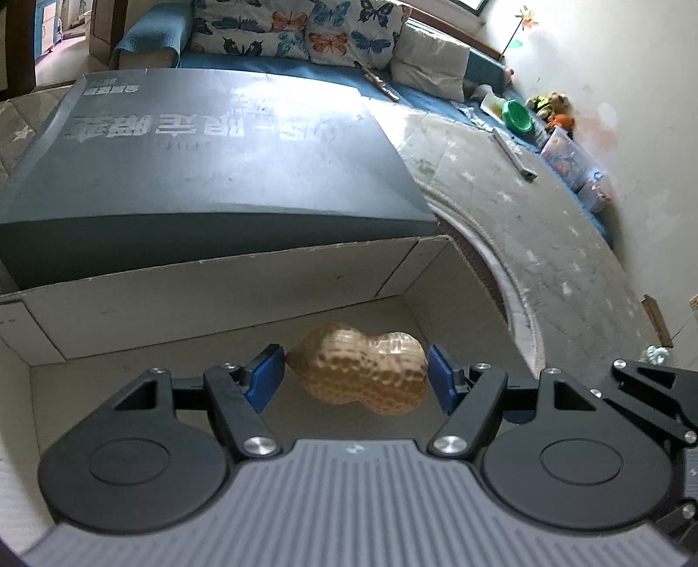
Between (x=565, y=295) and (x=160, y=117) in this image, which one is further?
(x=565, y=295)

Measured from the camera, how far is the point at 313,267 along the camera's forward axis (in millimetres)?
168

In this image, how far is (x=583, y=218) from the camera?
1.930 feet

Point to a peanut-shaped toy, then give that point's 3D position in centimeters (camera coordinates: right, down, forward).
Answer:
(364, 371), at (0.4, 4.3, 13.8)

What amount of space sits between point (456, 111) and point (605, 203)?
1207 mm

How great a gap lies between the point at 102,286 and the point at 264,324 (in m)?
0.104

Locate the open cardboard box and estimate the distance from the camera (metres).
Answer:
(175, 305), 0.139 metres

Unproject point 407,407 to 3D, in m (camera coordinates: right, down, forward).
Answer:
(0.024, 0.063, 0.141)

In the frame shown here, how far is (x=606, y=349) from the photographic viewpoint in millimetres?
330

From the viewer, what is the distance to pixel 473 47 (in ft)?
6.937

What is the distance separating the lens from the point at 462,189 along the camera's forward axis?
0.402 meters

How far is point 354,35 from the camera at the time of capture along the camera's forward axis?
141.2 centimetres

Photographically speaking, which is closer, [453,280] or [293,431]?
[293,431]

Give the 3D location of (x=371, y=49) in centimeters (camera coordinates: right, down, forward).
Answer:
(8.8, -125.3, 150.9)

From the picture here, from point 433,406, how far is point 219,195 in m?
0.184

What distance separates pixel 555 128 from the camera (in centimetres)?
180.6

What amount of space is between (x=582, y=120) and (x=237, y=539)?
2.686 meters

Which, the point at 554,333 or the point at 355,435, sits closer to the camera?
the point at 355,435

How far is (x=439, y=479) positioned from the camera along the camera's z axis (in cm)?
4.8
